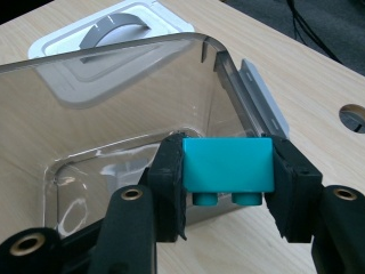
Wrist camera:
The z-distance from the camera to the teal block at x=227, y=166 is 9 centimetres.
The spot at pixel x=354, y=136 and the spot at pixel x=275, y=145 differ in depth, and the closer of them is the spot at pixel x=275, y=145.
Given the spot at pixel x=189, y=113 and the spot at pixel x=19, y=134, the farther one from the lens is the spot at pixel x=189, y=113.
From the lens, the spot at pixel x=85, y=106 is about 27 centimetres away.
